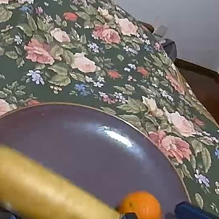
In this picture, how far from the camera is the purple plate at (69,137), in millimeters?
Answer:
223 mm.
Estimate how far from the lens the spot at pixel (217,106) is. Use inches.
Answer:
76.6 in.
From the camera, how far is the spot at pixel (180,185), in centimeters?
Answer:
22.2 cm.
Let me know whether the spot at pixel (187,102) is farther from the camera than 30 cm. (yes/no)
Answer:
Yes.
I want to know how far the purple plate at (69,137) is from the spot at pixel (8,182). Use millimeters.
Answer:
90 mm.
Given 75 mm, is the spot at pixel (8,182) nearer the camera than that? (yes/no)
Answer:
No.
